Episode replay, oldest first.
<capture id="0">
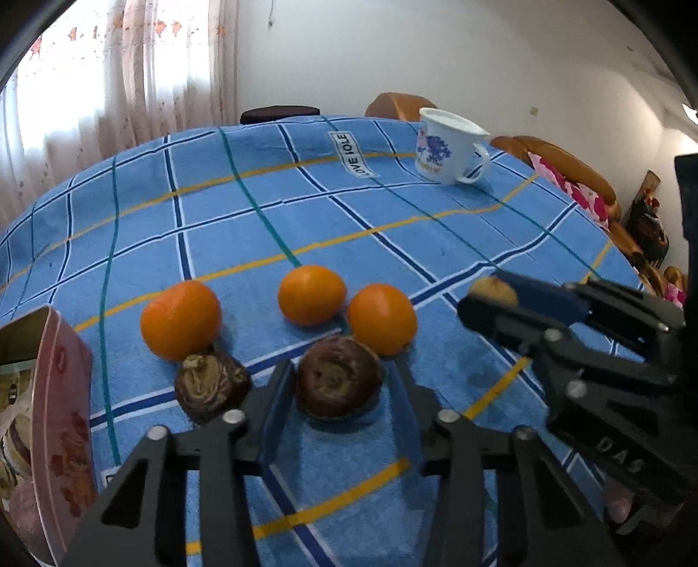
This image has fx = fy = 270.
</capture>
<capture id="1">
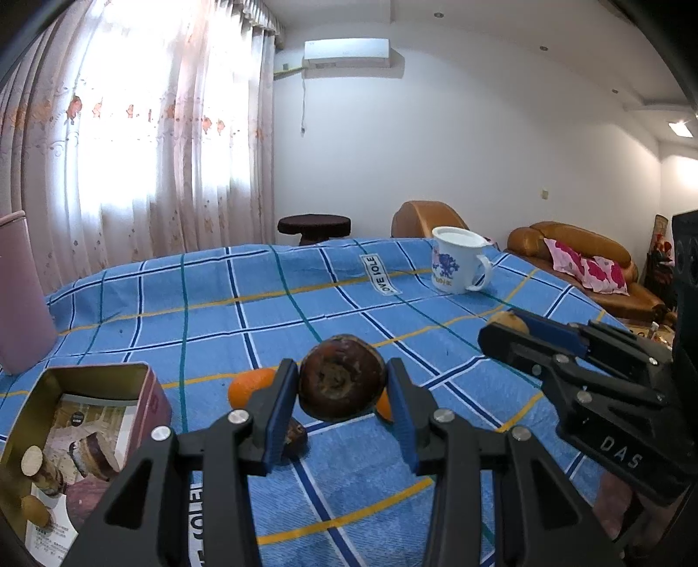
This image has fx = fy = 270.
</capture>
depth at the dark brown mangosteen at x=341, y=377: 108 mm
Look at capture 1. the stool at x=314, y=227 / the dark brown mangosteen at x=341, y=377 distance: 1966 mm
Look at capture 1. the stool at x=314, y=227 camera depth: 1976 mm
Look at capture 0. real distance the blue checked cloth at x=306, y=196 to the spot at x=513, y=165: 342 mm
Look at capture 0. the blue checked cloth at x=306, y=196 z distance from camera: 258 mm
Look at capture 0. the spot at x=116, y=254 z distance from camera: 180 mm
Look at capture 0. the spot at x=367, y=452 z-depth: 108 mm
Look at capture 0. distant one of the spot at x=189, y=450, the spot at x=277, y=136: the spot at x=277, y=136
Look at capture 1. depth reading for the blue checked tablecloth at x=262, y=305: 359 mm
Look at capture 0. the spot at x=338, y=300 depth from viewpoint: 149 mm
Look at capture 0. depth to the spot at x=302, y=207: 242 mm
